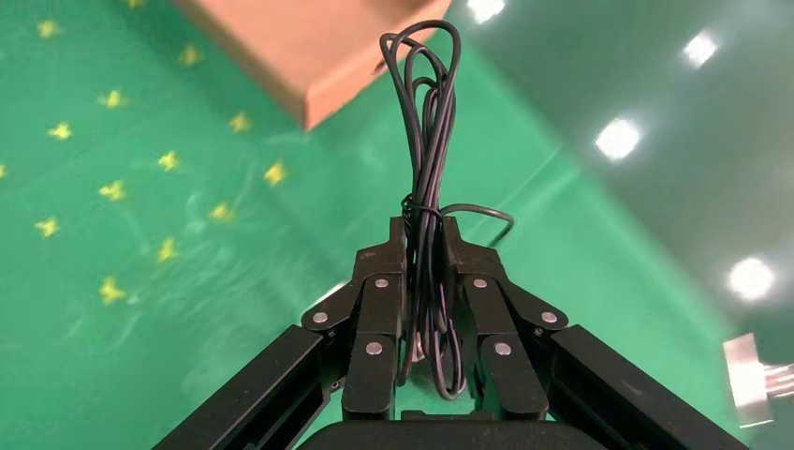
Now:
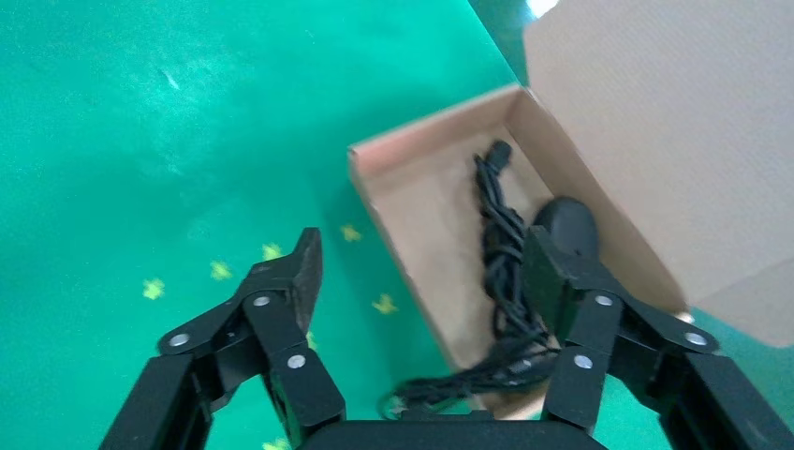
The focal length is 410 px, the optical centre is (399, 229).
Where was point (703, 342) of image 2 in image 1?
on the gripper
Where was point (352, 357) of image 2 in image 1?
[168, 93]
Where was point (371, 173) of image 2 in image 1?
out of view
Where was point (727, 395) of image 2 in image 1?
on the gripper
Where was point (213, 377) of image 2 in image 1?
on the gripper
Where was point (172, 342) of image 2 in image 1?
on the gripper
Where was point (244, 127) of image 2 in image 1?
out of view
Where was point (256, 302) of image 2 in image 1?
on the gripper
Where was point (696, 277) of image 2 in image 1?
out of view
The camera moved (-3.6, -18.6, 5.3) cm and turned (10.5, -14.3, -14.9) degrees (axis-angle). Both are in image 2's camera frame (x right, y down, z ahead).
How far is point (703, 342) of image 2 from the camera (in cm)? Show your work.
Same point in image 1: it moves with the camera, so can't triangulate
Depth ≈ 9.4 cm
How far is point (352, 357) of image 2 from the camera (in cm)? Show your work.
Same point in image 1: (168, 93)
Lens distortion: small
With the camera's turn undone = (168, 93) rotated by (-10.5, 14.3, 14.9) degrees = (322, 145)
Parallax in y = 145 - 357 = -212 px
Pixels from centre = 145 - 229 = -84 px
Depth = (focal length · move down - pixels from centre · move ahead) / parallax = (410 · (-18.6) - (-84) · 5.3) / (-212) = (-7626 - (-445.2)) / (-212) = -7180.8 / (-212) = 33.9 cm
